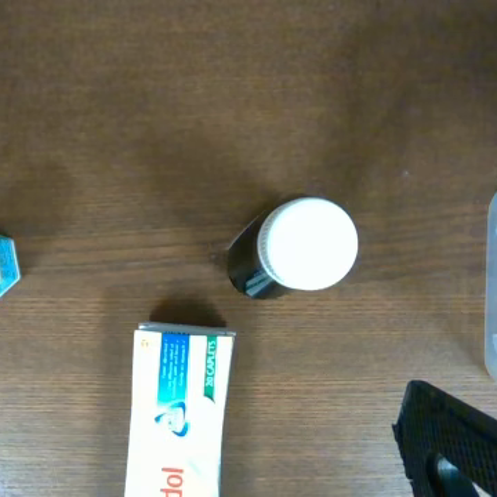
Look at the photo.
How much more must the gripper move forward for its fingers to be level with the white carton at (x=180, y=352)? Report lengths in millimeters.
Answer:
107 millimeters.
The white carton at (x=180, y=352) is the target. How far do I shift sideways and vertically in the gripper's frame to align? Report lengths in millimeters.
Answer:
Left 3 millimeters; down 72 millimeters.
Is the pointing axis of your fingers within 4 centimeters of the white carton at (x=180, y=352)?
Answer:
No.
